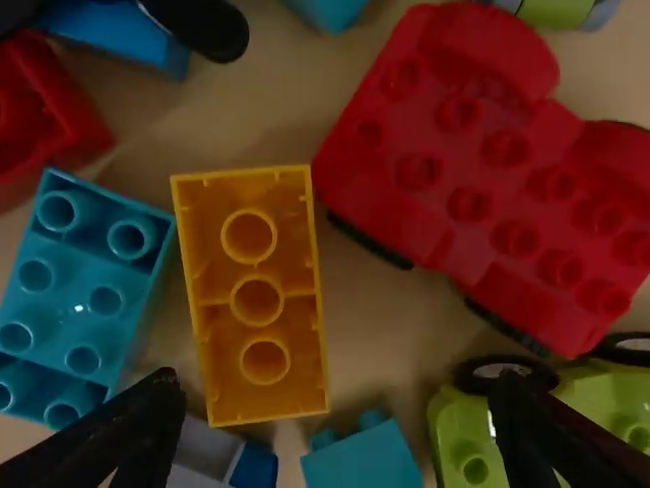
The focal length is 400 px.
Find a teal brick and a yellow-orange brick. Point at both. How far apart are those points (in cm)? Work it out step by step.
Teal brick: pixel (76, 295), depth ≈ 9.5 cm
Yellow-orange brick: pixel (256, 295), depth ≈ 10.4 cm
Offset across the image ≈ 4.2 cm
Depth offset = 10.4 − 9.5 = 0.9 cm
Straight-line distance = √(offset across the image² + depth offset²) = √(4.2² + 0.9²) = 4.3 cm
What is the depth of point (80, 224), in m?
0.092
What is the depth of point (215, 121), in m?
0.111
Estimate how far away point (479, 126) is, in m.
0.096
